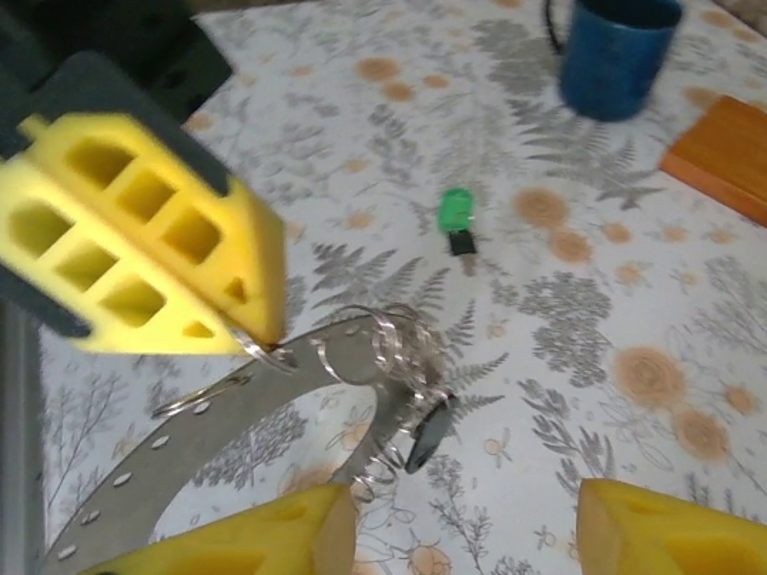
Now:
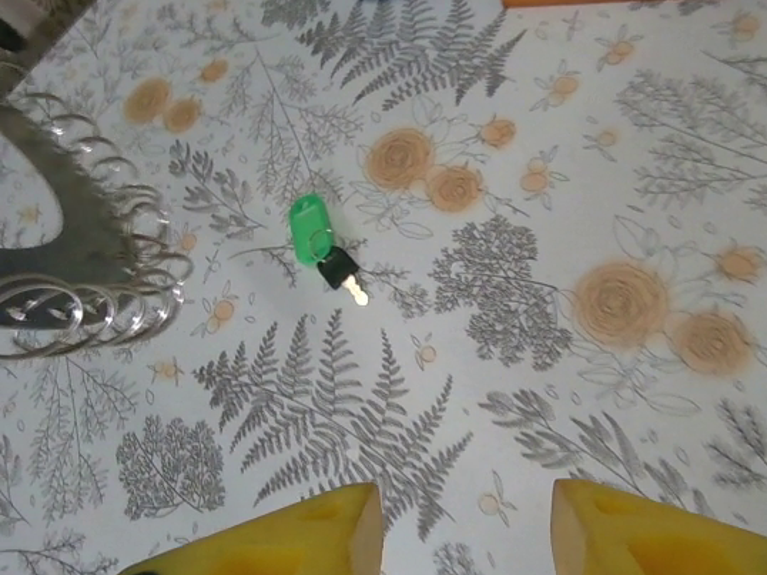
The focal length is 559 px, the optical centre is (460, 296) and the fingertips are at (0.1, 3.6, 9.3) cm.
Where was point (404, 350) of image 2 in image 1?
[482, 319]
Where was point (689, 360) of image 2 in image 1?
[680, 436]
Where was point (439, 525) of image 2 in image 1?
[447, 440]
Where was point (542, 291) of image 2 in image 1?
[599, 340]
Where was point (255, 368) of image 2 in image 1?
[363, 268]
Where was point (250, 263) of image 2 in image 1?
[397, 204]
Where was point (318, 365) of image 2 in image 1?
[413, 293]
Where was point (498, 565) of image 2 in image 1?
[477, 489]
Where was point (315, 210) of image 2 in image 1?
[466, 201]
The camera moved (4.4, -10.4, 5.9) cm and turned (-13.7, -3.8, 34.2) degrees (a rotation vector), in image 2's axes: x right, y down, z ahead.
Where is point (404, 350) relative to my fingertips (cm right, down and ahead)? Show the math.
Match in image 1: (482, 319)
Lens distortion: small
Corrected for the turn = (482, 319) rotated by (13.7, 3.8, -34.2) degrees = (488, 164)
Parallax in y = 164 - 350 = -186 px
Pixels from centre = 164 - 296 = -132 px
Depth = (focal length · move down - pixels from centre · move ahead) / parallax = (559 · (-10.4) - (-132) · 5.9) / (-186) = (-5813.6 - (-778.8)) / (-186) = -5034.8 / (-186) = 27.1 cm
Right of the camera = (x - centre x) · depth / focal length = (404 - 460) · 27.1 / 559 = -2.7 cm
Down from the camera = (y - centre y) · depth / focal length = (350 - 296) · 27.1 / 559 = 2.6 cm
From the fingertips = (right, down, depth) - fingertips = (-2.7, 2.6, 27.1) - (0.1, 3.6, 9.3) = (-2.8, -1.0, 17.8) cm
If I closed now, would that point be between the fingertips? no
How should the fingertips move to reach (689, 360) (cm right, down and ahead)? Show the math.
Match in image 1: (680, 436)
Lens distortion: small
Corrected for the turn = (680, 436) rotated by (13.7, 3.8, -34.2) degrees = (725, 148)
Parallax in y = 148 - 360 = -212 px
Pixels from centre = 148 - 296 = -148 px
Depth = (focal length · move down - pixels from centre · move ahead) / parallax = (559 · (-10.4) - (-148) · 5.9) / (-212) = (-5813.6 - (-873.2)) / (-212) = -4940.4 / (-212) = 23.3 cm
Right of the camera = (x - centre x) · depth / focal length = (689 - 460) · 23.3 / 559 = 9.5 cm
Down from the camera = (y - centre y) · depth / focal length = (360 - 296) · 23.3 / 559 = 2.7 cm
From the fingertips = (right, down, depth) - fingertips = (9.5, 2.7, 23.3) - (0.1, 3.6, 9.3) = (9.4, -0.9, 14.0) cm
If I closed now, would that point be between the fingertips? no
